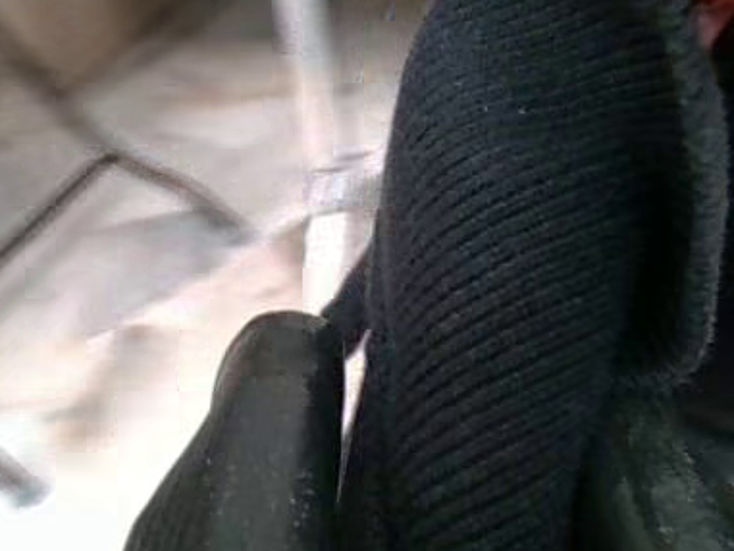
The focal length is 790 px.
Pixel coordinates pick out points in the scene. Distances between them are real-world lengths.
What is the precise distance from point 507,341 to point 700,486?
0.02m

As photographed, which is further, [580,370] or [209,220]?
[209,220]

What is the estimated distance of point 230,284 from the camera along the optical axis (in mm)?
1035

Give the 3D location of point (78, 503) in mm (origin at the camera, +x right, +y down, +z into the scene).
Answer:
(-320, 253, 854)

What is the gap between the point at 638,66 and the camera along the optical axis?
0.206ft

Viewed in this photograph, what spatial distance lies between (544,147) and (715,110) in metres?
0.01

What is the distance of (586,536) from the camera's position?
6.1 centimetres

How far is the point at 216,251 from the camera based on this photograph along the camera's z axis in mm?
1080

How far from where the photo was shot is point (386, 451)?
0.07m

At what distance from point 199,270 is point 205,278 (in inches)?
0.77

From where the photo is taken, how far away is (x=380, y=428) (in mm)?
67

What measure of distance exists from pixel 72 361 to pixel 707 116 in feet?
3.32

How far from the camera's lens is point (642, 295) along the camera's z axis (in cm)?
6.7

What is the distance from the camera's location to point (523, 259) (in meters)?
0.06

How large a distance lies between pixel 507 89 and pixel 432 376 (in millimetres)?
24

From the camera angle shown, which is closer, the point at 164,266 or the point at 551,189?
the point at 551,189

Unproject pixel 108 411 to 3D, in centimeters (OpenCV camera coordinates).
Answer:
(-30.9, 16.2, 92.6)

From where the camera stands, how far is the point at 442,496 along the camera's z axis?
0.06 m

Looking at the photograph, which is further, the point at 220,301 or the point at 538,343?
the point at 220,301

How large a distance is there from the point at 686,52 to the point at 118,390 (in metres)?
0.96

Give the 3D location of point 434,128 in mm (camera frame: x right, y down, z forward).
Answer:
(6, -12, 67)
